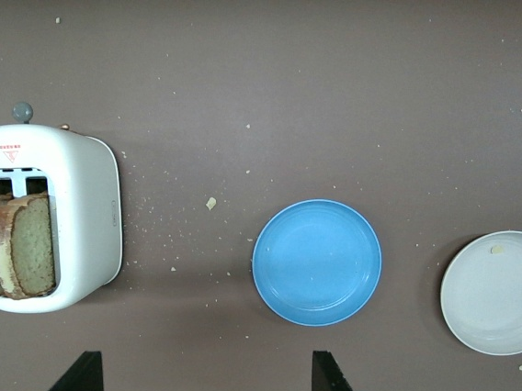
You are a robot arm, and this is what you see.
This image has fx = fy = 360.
Which way should I jog the tool to line it up with the toaster at pixel (20, 160), left or right? Reply in plain English. Measured against the claw, the toaster at pixel (20, 160) lies left.
In this wrist-cam shot, is the blue plate at pixel (316, 256) on the left or the right side of the fingers? Reply in plain English. For alignment with the blue plate at pixel (316, 256), the direction of travel is right.
I want to point straight at the toaster at pixel (20, 160). In my camera view, up or down? Reply in plain English. The gripper, to aim squarely at the toaster at pixel (20, 160), must move in the image up.
Work out how far the blue plate at pixel (316, 256) is from the camera's viewpoint. (Unit: centimetres) Reply in plain English. The blue plate at pixel (316, 256) has a depth from the camera of 56.3cm.
